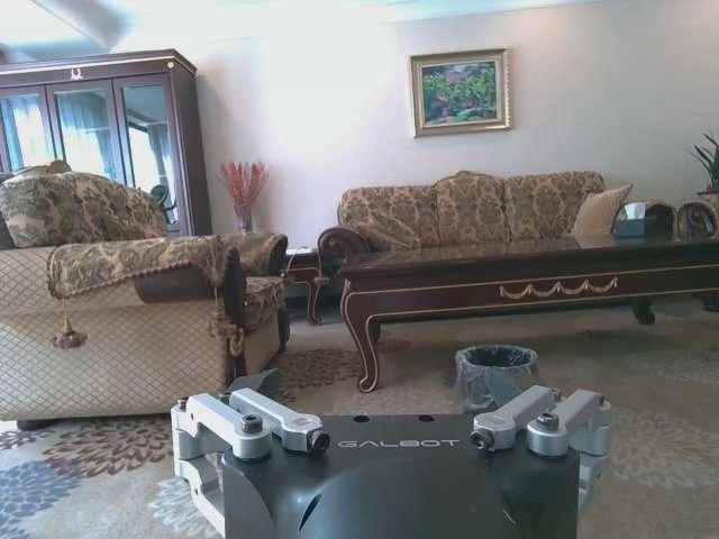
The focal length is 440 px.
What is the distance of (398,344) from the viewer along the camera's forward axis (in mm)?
2439

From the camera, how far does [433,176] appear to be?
3.707 metres

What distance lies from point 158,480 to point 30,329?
772 millimetres

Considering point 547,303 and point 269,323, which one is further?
point 269,323

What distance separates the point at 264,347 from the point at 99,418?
69.9cm

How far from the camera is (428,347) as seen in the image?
2.320 metres

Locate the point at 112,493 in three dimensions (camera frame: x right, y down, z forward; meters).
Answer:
(-0.670, 0.587, 1.182)

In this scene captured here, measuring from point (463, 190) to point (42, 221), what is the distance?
2.738 metres

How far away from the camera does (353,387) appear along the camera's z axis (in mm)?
1832

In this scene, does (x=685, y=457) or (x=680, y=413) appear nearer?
(x=685, y=457)

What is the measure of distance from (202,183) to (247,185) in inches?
14.68

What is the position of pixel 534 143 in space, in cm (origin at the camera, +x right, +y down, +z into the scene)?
(143.0, -109.9, 364.6)

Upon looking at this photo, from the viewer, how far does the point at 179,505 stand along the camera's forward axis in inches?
43.66

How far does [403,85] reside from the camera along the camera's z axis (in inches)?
142.78

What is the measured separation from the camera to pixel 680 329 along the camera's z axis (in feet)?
7.417

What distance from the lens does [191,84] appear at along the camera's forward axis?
140.38 inches

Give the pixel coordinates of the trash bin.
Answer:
(494,370)
